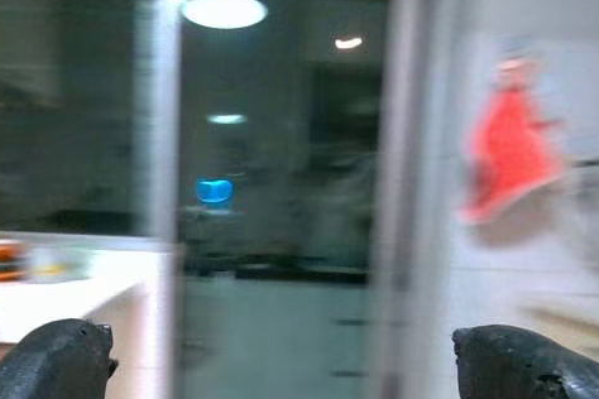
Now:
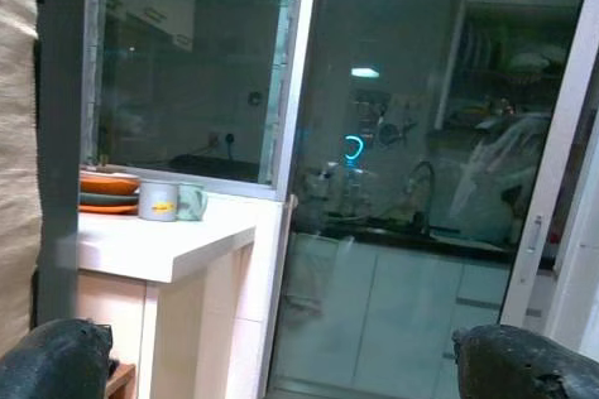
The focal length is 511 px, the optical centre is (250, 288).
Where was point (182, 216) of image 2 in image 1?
[74, 276]
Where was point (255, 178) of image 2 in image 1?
[136, 229]
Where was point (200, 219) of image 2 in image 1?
[91, 276]
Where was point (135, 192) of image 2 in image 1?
[22, 257]
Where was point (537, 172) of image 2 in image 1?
[384, 204]
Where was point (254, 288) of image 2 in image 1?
[148, 336]
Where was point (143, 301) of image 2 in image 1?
hidden
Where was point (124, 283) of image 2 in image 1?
hidden
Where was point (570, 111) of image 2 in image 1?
[401, 152]
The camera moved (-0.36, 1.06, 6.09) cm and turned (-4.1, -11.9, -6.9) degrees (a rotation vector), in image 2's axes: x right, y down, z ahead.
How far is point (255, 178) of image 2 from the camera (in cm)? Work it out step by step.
In image 1: (136, 229)
Lens distortion: small
Without the rotation = (136, 229) rotated by (4.1, 11.9, 6.9) degrees = (253, 186)
Disparity in y = 186 − 178 = 8 px, too small to triangulate
Estimated depth ≈ 114.9 cm
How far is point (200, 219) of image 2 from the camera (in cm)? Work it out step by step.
In image 1: (91, 276)
Lens distortion: small
Without the rotation = (91, 276) rotated by (4.1, 11.9, 6.9) degrees = (206, 228)
Disparity in y = 228 − 219 = 9 px, too small to triangulate
Estimated depth ≈ 105.5 cm
